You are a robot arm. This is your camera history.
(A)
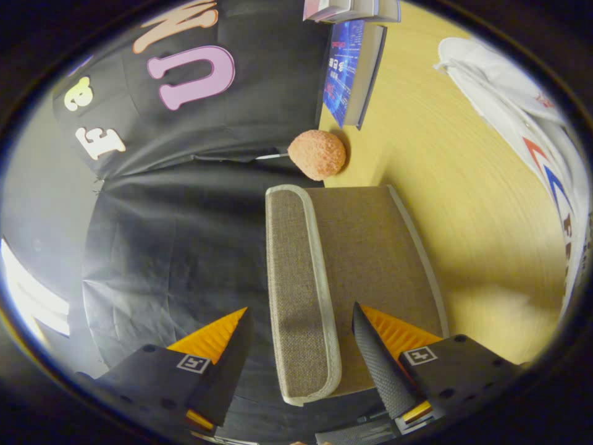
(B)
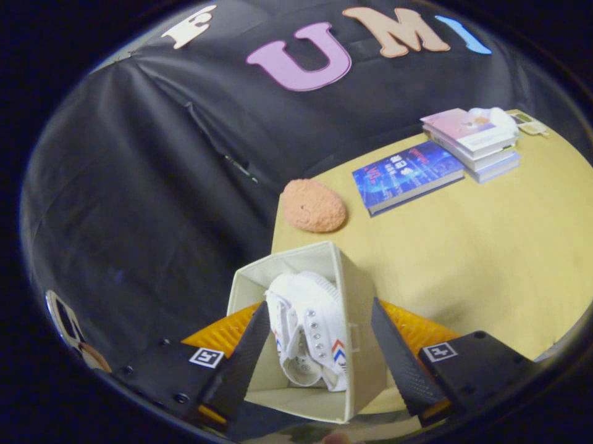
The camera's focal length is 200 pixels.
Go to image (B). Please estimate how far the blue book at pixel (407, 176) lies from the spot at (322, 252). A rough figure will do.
13 inches

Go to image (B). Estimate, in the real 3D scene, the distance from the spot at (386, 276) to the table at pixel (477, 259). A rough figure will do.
7 inches

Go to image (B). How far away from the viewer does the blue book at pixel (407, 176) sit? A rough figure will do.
17 inches

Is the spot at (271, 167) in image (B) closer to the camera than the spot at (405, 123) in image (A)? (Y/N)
N

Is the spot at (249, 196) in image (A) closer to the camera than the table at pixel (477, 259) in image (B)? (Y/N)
N

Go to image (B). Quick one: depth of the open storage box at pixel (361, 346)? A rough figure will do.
7 inches

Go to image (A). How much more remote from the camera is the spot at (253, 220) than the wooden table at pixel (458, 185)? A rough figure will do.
24 inches

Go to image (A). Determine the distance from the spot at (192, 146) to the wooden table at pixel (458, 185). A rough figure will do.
37 inches

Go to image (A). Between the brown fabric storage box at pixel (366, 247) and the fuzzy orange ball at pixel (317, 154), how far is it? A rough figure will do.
11 inches

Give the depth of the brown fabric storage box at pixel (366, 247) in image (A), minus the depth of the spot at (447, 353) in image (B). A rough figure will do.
6 inches

